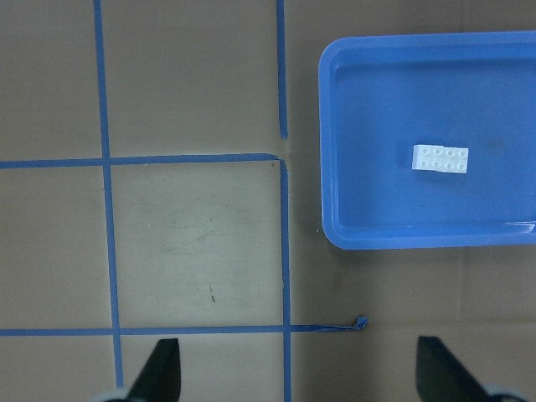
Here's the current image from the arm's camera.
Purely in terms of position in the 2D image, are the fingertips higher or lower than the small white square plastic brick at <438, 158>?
Lower.
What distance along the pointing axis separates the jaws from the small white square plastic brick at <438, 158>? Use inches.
14 inches.
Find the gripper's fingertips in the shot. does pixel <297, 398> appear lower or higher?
Lower.
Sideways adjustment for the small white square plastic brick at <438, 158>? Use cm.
Right: 20 centimetres.
